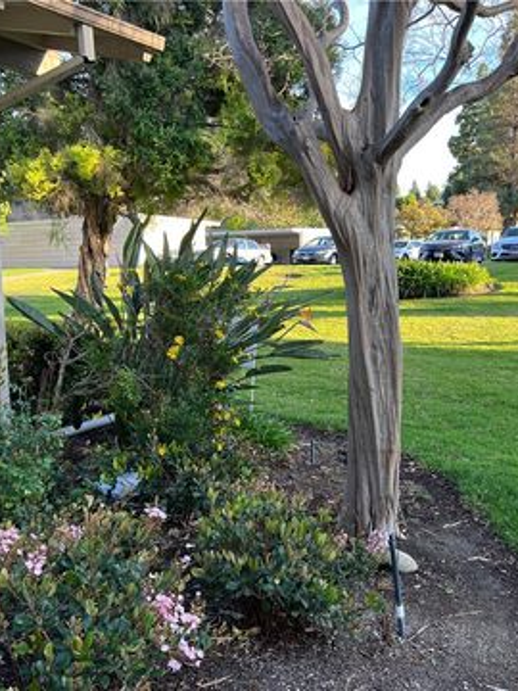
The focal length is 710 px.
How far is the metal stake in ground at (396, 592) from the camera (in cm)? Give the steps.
Endpoints: (392, 535), (402, 638)
True size ≈ 38.2 cm
Size in pixels = sqrt((402 - 392)^2 + (638 - 535)^2) = 103 px
Distance from the camera = focal length * true size / size in pixels = 710 * 38.2 / 103 = 263.3 cm
